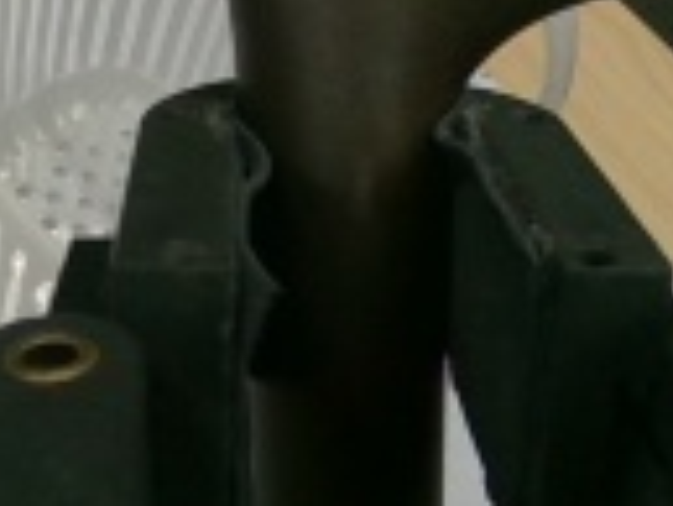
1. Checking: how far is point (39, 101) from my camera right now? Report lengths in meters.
0.297 m
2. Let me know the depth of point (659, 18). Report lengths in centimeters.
142.2 cm
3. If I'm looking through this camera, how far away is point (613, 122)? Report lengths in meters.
0.405 m
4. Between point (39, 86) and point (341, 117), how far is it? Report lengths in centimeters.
22.9 cm
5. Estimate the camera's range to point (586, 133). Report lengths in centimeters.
39.9 cm
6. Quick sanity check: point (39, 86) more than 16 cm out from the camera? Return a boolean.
true
